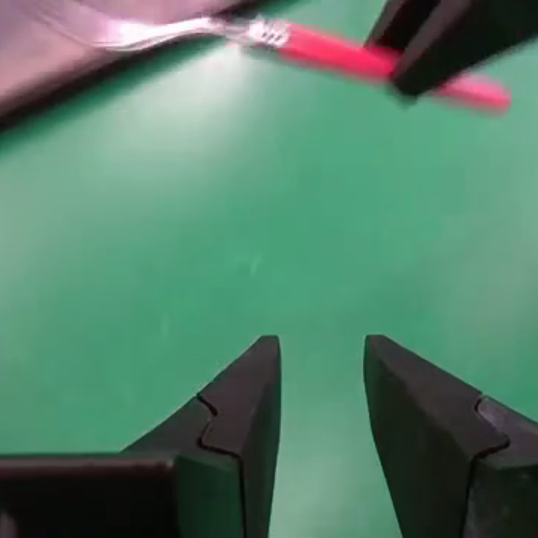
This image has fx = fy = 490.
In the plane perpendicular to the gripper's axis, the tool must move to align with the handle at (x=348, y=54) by 0.012 meters to the right and 0.068 meters up.
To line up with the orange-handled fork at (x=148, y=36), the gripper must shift left.
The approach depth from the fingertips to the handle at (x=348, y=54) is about 0.068 meters.
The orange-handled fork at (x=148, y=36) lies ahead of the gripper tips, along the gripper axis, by 0.354 meters.
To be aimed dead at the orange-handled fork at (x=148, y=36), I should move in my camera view up.
